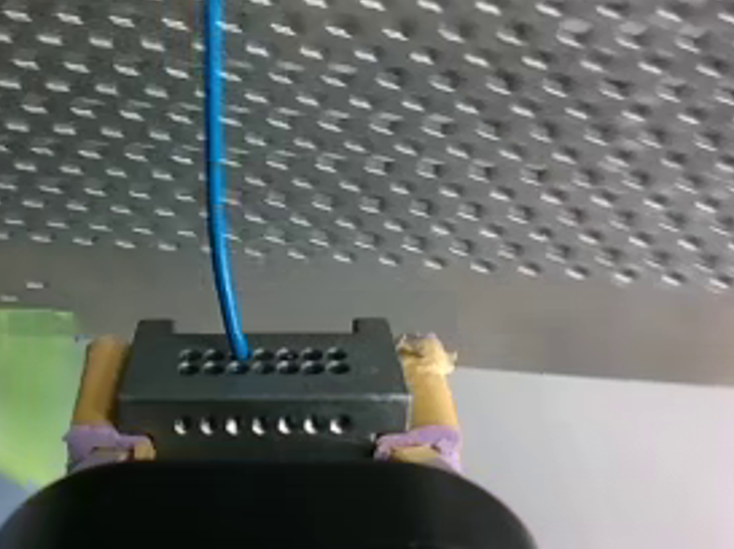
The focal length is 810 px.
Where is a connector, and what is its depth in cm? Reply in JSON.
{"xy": [262, 402], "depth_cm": 10.8}
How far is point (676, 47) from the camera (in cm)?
28.1
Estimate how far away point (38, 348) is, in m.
0.417
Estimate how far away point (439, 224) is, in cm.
34.5
